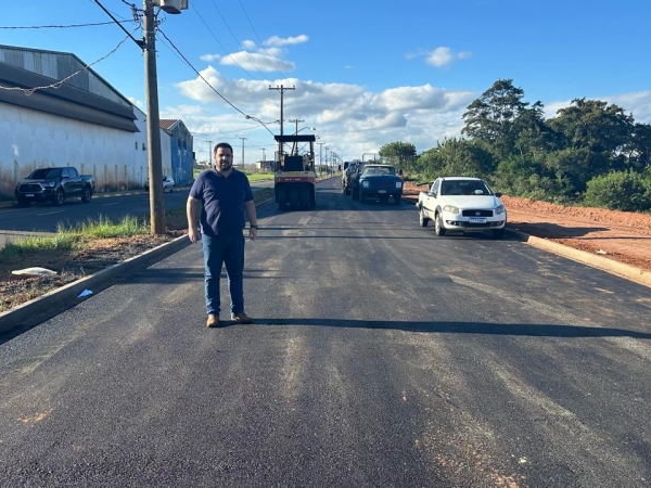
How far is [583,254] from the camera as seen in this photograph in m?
10.7

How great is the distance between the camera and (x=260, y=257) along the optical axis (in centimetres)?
1057

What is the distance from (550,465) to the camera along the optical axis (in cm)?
318

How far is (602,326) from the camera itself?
6040 millimetres

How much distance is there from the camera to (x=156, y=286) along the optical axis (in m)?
7.83

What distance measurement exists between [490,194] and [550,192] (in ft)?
67.0

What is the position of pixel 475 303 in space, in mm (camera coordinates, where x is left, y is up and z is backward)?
(-1902, -749, -7037)

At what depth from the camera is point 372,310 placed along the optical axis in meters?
6.57

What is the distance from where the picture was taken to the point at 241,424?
3614 millimetres

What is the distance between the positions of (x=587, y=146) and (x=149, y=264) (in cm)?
4720

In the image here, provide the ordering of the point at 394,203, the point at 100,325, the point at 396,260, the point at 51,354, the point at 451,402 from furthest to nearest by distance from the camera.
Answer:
the point at 394,203 → the point at 396,260 → the point at 100,325 → the point at 51,354 → the point at 451,402

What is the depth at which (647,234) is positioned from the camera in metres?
14.4

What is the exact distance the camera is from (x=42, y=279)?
756 centimetres

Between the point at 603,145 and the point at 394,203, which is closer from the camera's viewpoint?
the point at 394,203

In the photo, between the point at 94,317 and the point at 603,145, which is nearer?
the point at 94,317

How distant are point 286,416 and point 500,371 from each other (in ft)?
6.35

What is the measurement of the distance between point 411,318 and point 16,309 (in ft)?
14.3

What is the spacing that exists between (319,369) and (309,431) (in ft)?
3.58

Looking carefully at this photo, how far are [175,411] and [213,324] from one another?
80.4 inches

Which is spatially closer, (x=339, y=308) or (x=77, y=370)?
(x=77, y=370)

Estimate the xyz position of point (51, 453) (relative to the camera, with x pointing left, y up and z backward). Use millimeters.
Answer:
(1611, -1235, -3215)

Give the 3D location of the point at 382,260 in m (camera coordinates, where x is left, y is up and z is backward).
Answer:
(-1.06, -0.31, -10.34)

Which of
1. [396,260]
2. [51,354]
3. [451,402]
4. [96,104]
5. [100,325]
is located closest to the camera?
[451,402]
